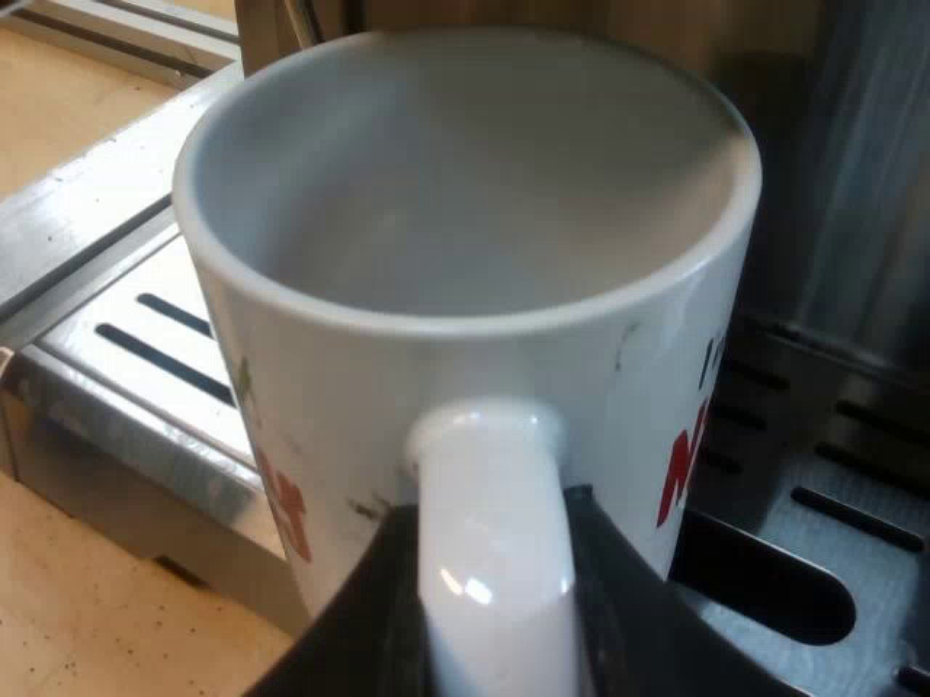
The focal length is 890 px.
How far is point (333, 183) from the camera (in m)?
0.159
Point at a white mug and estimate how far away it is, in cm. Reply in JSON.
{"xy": [467, 238], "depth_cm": 17.6}
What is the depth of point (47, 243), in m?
0.299
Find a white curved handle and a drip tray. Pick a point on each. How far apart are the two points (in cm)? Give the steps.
White curved handle: pixel (496, 581), depth ≈ 8.8 cm
Drip tray: pixel (802, 555), depth ≈ 19.7 cm
Gap in the image plane ≈ 7.3 cm
Depth gap = 19.7 - 8.8 = 10.9 cm
Distance = sqrt(gap in the image plane^2 + depth gap^2) = sqrt(7.3^2 + 10.9^2) = 13.1 cm
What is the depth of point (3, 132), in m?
0.452
